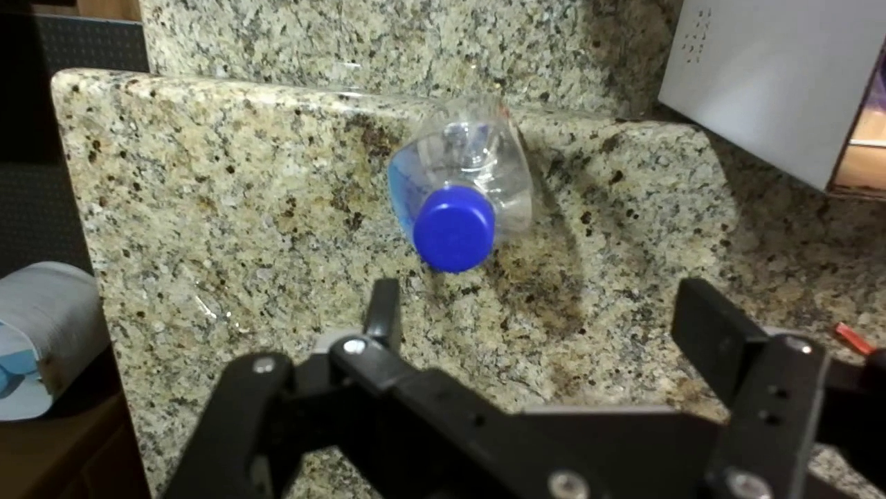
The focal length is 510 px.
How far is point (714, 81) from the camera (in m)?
0.32
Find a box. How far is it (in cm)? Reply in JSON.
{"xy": [773, 73], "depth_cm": 25.3}
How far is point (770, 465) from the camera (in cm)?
7.3
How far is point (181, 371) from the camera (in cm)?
46.4
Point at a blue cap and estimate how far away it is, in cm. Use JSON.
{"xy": [453, 231], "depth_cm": 18.2}
